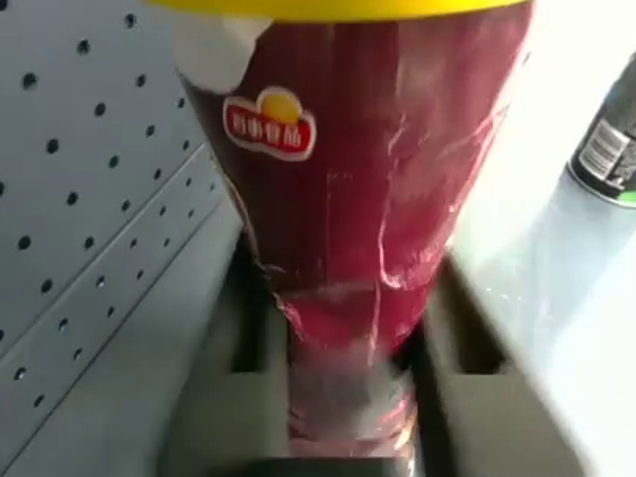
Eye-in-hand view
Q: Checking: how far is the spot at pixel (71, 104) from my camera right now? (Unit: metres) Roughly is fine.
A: 0.19 metres
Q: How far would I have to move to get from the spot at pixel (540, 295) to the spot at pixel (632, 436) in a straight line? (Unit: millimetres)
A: 80 millimetres
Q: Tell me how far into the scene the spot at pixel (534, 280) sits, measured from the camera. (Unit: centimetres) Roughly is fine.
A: 29 centimetres
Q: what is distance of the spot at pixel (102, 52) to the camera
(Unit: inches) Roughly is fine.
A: 8 inches
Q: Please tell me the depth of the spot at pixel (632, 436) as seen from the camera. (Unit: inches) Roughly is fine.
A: 9 inches
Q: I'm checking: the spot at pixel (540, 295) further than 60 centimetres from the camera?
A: no
